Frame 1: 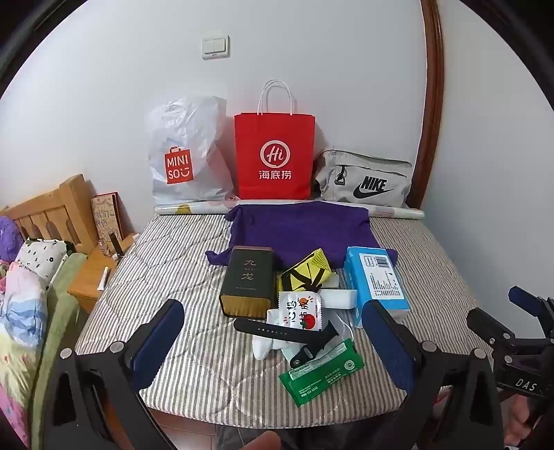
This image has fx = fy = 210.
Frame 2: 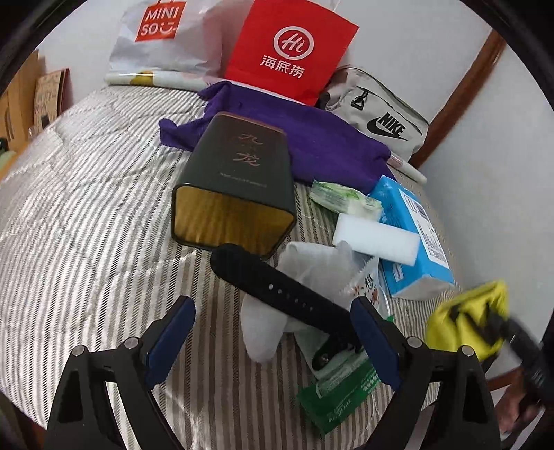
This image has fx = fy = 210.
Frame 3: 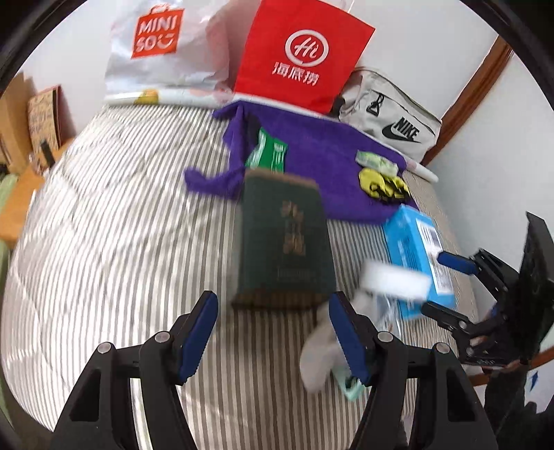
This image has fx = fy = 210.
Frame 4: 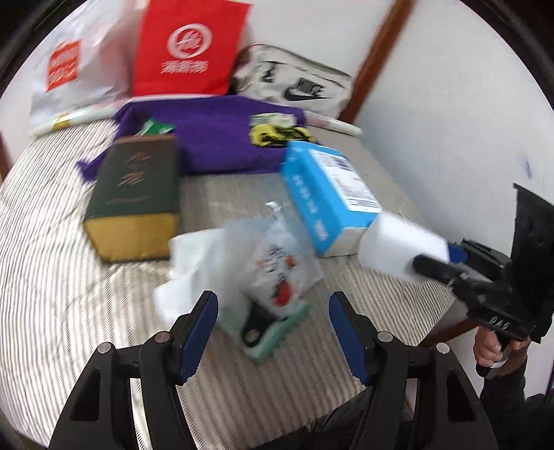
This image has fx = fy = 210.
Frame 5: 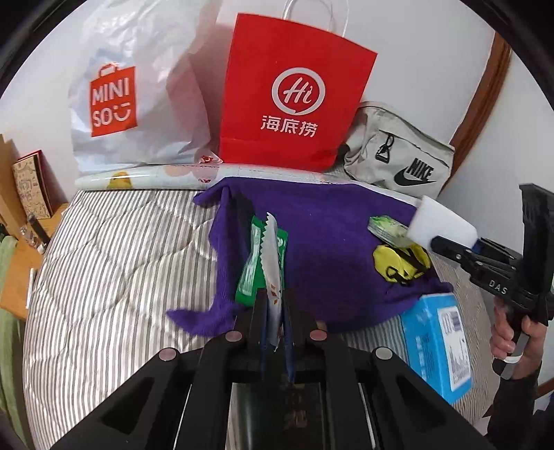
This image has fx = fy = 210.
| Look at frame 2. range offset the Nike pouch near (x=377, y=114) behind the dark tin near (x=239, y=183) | 0.29 m |
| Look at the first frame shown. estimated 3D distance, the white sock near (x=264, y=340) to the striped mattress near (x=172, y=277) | 0.25 m |
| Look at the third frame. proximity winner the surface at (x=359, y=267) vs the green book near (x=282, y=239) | the green book near (x=282, y=239) |
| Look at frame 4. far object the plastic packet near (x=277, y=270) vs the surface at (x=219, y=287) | the plastic packet near (x=277, y=270) |
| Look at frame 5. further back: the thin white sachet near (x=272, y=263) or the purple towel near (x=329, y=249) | the purple towel |
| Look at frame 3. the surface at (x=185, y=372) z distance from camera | 0.06 m |
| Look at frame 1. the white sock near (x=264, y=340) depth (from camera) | 0.28 m |
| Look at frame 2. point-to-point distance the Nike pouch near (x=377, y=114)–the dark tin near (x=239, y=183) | 0.49 m |
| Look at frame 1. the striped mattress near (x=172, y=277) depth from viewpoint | 0.41 m |
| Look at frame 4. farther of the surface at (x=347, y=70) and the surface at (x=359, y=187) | the surface at (x=347, y=70) |
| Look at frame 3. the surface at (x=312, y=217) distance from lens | 0.18 m |
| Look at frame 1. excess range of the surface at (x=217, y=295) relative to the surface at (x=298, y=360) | 0.11 m |
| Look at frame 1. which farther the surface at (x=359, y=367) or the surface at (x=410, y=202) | the surface at (x=410, y=202) |
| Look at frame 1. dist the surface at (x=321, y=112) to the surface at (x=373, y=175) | 0.27 m |
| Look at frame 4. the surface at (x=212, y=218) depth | 0.22 m |
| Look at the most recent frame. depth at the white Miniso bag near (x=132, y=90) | 0.17 m |
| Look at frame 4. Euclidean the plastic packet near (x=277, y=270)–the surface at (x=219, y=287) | 0.05 m |
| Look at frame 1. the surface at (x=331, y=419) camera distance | 0.20 m |
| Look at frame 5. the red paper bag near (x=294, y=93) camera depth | 0.27 m |
